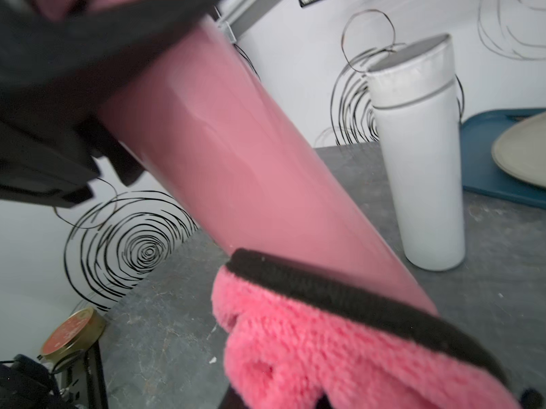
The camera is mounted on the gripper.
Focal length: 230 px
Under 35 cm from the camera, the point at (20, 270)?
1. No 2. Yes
1.
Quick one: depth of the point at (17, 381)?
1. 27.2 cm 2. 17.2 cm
1.
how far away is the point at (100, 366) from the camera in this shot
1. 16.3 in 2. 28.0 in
1.
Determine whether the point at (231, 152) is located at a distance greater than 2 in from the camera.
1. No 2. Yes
2.
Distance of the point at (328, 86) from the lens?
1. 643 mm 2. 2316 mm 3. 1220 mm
1.
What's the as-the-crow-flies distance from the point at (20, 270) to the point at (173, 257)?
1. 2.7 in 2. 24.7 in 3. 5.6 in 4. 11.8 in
4.
